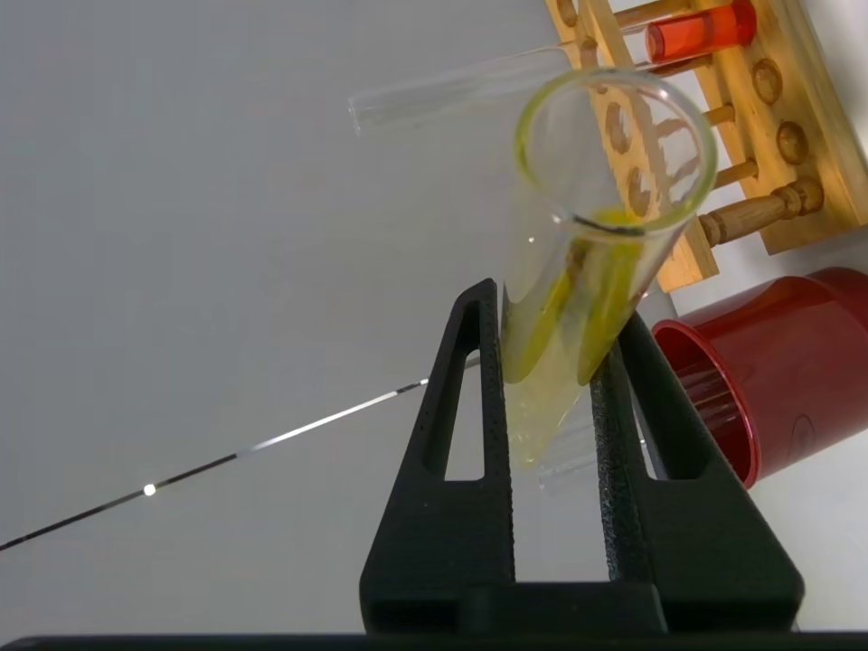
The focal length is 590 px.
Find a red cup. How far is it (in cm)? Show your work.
Location: (794, 358)
Edges: (761, 286), (838, 440)
Size in the image = sqrt((838 - 761)^2 + (440 - 286)^2) = 172 px
Actual size: about 7.2 cm
Distance from the camera = focal length * actual size / size in the image = 590 * 7.2 / 172 = 24.7 cm
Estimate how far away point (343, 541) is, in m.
0.419
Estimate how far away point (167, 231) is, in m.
0.417
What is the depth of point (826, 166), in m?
0.242
